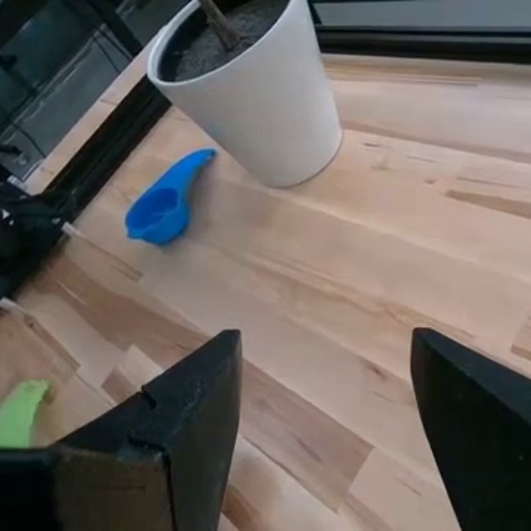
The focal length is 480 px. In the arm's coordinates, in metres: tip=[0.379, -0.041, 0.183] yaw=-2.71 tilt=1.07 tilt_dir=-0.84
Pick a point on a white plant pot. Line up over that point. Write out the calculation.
White plant pot: at (258, 102)
Going straight down, the gripper lands at: (481, 498)
Offset right in the picture ≈ -0.079 m
Offset up in the picture ≈ 0.250 m
Picture right, in the arm's axes = (cos(yaw), sin(yaw)) = (cos(-2.71), sin(-2.71)) = (-0.908, -0.418)
Picture up, in the arm's axes = (-sin(yaw), cos(yaw)) = (0.418, -0.908)
Move = offset right * picture right + offset up * picture up = -0.079 * (-0.908, -0.418) + 0.250 * (0.418, -0.908) = (0.176, -0.194) m
New position = tip + move = (0.379, -0.041) + (0.176, -0.194) = (0.555, -0.235) m
Distance to move = sqrt(0.176^2 + (-0.194)^2) = 0.262 m
Already lined up (within 0.02 m)? 0.262 >= 0.02, so no
